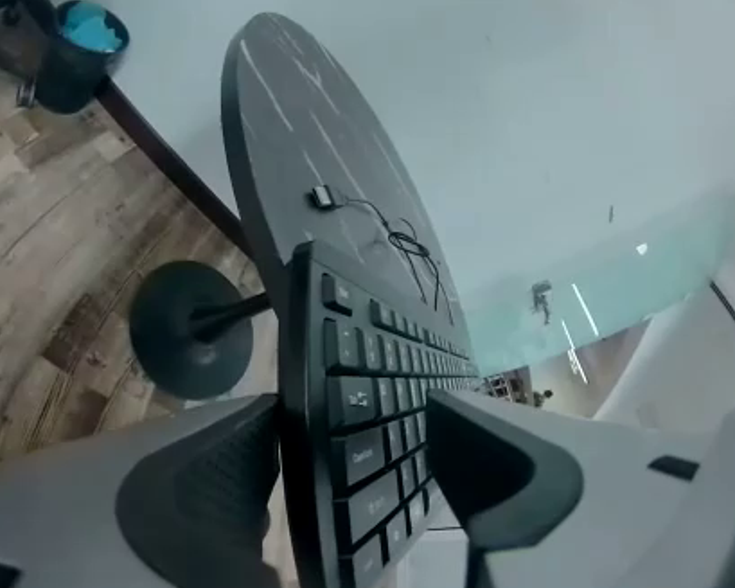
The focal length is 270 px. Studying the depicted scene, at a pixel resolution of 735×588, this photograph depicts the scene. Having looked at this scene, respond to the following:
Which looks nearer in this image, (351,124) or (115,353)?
(351,124)

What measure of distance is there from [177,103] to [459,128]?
88.2 centimetres

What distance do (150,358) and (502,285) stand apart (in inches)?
52.95

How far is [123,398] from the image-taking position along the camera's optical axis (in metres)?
0.524

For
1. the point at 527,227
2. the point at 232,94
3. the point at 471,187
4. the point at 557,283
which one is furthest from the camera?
the point at 557,283

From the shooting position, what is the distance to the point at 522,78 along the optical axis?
1.864 feet

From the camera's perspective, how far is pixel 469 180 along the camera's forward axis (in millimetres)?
819

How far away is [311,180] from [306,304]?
116mm

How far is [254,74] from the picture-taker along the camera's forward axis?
142mm

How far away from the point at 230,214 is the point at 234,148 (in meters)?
0.960

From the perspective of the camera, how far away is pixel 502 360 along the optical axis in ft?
4.749

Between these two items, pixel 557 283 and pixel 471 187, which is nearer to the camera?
pixel 471 187

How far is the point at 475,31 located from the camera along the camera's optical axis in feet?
1.601

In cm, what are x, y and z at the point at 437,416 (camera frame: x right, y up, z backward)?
(2.3, -4.1, -8.6)

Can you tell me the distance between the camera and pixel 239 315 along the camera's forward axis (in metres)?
0.721

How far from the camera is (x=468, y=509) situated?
7.1 cm

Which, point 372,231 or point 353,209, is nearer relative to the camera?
point 353,209

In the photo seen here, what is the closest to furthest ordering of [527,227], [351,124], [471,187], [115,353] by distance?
[351,124] < [115,353] < [471,187] < [527,227]

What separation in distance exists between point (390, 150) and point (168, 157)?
2.534 feet

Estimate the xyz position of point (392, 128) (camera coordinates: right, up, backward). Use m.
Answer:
(0.076, 0.476, -0.698)

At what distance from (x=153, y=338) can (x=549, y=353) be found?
182.9 cm

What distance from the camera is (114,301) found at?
1.855 ft

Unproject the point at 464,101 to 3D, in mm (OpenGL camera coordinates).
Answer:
(280, 535, -633)
